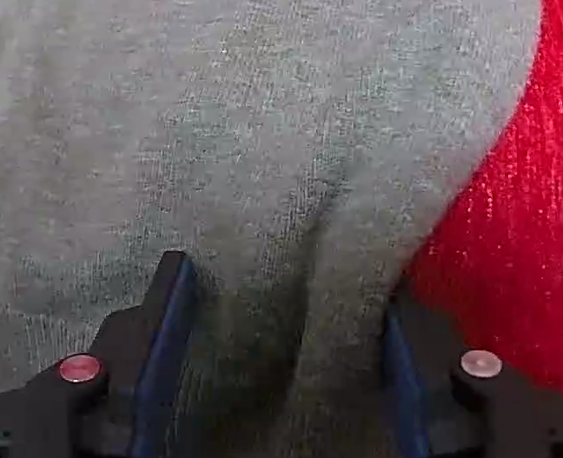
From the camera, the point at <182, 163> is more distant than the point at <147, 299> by 33 mm.
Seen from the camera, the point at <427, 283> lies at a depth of 119 mm.
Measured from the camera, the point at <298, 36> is 150 mm away.
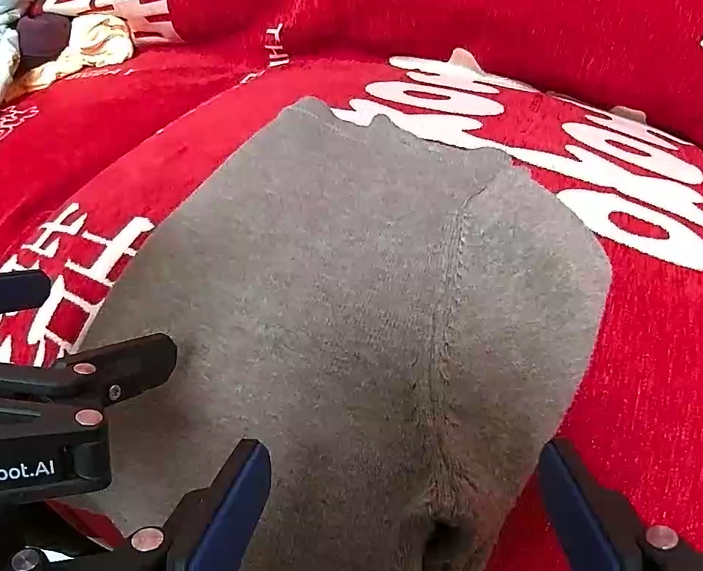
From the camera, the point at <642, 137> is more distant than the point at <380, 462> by 238 mm.
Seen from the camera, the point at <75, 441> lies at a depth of 87 mm.
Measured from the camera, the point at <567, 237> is 200 mm away.
